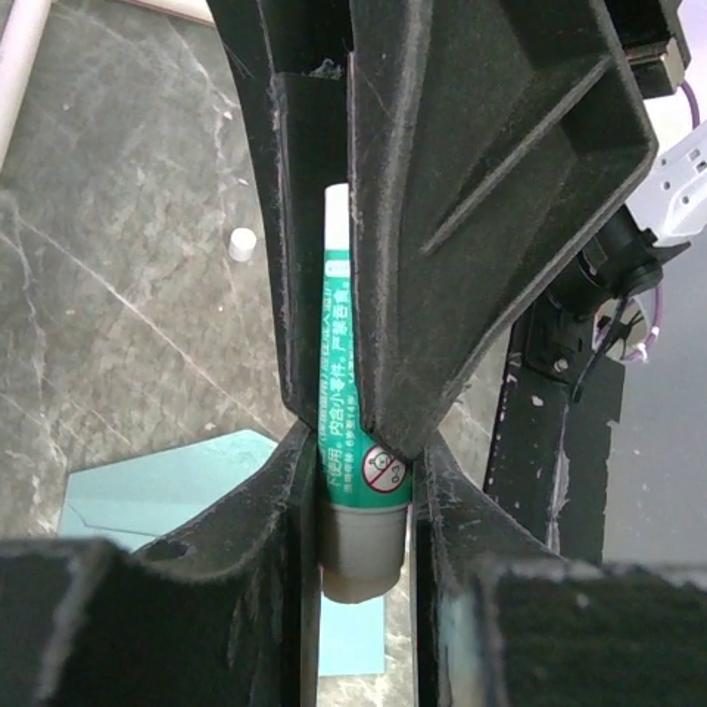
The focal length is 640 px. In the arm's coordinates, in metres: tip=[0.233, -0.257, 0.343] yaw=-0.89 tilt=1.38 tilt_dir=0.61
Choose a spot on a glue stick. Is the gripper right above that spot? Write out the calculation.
Glue stick: at (355, 427)
Spot straight below the gripper: (374, 432)
Error right in the picture ≈ -0.013 m
Error up in the picture ≈ -0.013 m
Picture right, in the arm's axes = (cos(yaw), sin(yaw)) = (cos(-0.89), sin(-0.89)) = (0.629, -0.777)
Picture up, in the arm's axes = (-sin(yaw), cos(yaw)) = (0.777, 0.629)
Move = error right × picture right + error up × picture up = -0.013 × (0.629, -0.777) + (-0.013) × (0.777, 0.629) = (-0.018, 0.002) m
Target = tip + move = (0.233, -0.257) + (-0.018, 0.002) = (0.215, -0.255) m
Distance to move = √((-0.018)² + 0.002²) = 0.018 m
Lined up (within 0.02 m)? 0.018 < 0.02, so yes
